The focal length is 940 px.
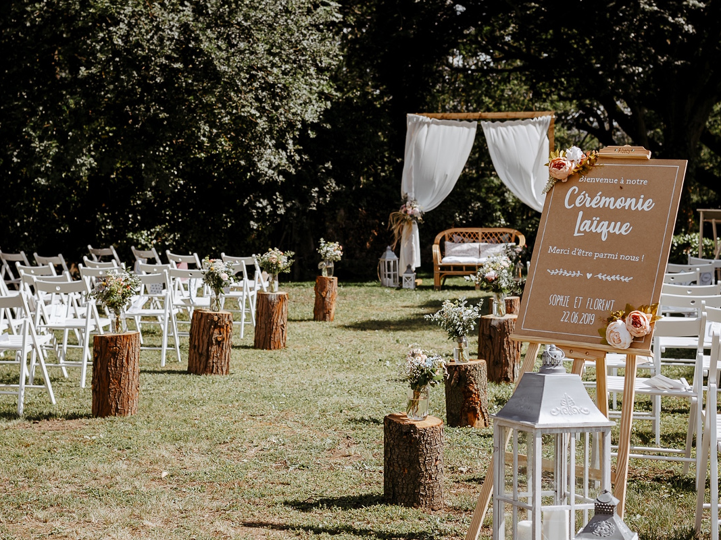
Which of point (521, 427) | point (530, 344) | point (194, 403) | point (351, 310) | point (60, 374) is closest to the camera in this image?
point (521, 427)

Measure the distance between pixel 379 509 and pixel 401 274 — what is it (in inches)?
441

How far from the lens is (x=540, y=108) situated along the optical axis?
2167 cm

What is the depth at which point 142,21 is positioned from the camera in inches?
523

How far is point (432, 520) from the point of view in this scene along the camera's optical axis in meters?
4.03

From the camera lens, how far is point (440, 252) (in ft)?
56.4

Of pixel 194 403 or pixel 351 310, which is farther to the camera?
pixel 351 310

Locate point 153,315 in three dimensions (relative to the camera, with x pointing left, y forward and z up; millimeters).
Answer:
(1968, 8804, -433)

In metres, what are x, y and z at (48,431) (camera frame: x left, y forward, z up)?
(1.90, 5.62, -0.99)

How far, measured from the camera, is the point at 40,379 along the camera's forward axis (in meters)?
7.41

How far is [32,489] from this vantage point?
4.42m

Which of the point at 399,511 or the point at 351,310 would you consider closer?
the point at 399,511

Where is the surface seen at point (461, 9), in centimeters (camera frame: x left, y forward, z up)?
(-194, 1820, 500)

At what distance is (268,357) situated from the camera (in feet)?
28.4

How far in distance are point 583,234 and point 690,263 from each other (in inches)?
298

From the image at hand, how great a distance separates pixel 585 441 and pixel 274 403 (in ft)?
12.1

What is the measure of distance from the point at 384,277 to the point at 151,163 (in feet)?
13.9

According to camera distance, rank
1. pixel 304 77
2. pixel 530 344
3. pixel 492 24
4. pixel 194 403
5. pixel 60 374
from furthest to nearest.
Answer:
pixel 492 24 > pixel 304 77 > pixel 60 374 > pixel 194 403 > pixel 530 344

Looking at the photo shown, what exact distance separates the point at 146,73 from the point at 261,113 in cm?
198

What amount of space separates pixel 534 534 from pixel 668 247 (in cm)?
140

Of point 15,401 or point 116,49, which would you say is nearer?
point 15,401

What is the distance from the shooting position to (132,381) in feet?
19.8

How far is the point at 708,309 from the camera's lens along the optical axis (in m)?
4.97
